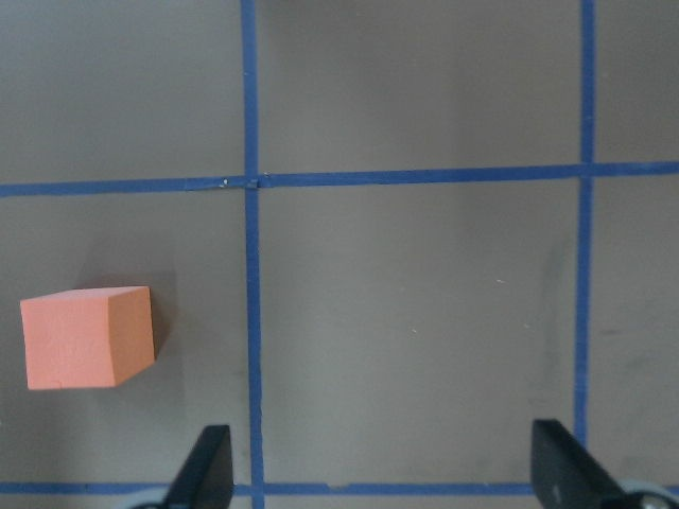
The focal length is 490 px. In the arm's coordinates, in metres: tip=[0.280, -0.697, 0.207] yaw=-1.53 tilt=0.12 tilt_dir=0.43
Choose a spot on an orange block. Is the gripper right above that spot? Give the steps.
Orange block: at (88, 338)
Where the gripper would land: (373, 336)
Gap right in the image: about -0.185 m
Gap up in the image: about 0.011 m
Image right, in the arm's axes = (cos(yaw), sin(yaw)) = (cos(-1.53), sin(-1.53)) = (0.041, -0.999)
Image up, in the arm's axes = (-sin(yaw), cos(yaw)) = (0.999, 0.041)
Move = gap right * image right + gap up * image up = -0.185 * (0.041, -0.999) + 0.011 * (0.999, 0.041) = (0.003, 0.185) m
Goal = tip + move = (0.280, -0.697) + (0.003, 0.185) = (0.283, -0.512) m
Distance to move = sqrt(0.003^2 + 0.185^2) = 0.185 m
Lined up (within 0.02 m)? 0.185 >= 0.02, so no
